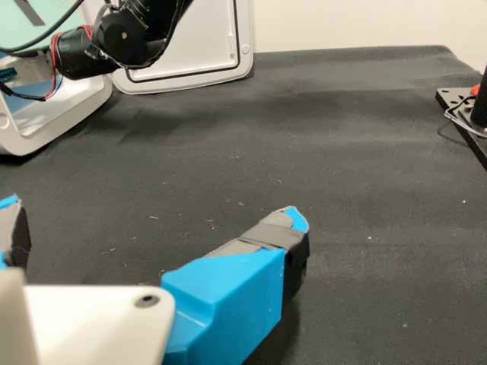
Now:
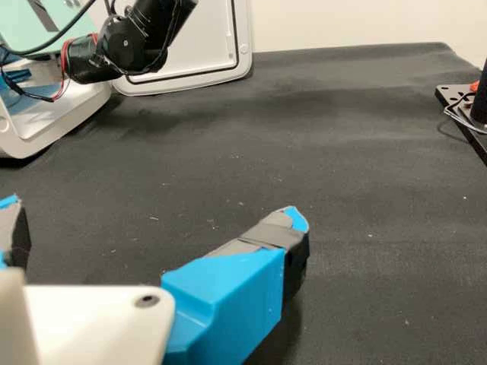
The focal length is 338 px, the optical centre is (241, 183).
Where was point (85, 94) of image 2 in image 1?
[84, 92]
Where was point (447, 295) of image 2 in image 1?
[445, 298]
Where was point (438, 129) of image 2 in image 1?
[438, 132]
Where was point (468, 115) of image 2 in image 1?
[468, 118]
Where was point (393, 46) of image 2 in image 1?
[394, 49]
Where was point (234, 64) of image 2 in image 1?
[235, 64]
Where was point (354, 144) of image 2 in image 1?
[354, 146]
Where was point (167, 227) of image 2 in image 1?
[167, 227]
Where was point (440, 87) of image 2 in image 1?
[440, 90]
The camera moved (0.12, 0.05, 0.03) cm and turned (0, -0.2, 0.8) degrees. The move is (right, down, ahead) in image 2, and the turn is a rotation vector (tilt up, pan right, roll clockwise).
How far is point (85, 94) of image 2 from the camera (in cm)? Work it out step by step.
In image 1: (84, 92)
Lens distortion: small
Corrected for the turn = (84, 92) rotated by (0, 0.2, -0.8) degrees = (84, 94)
Shift in x = 84 − 85 = -1 px, too small to triangulate
Estimated depth ≈ 57.3 cm
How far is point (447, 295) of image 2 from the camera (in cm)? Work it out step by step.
In image 1: (445, 298)
Lens distortion: too large to triangulate
Estimated depth ≈ 22.5 cm
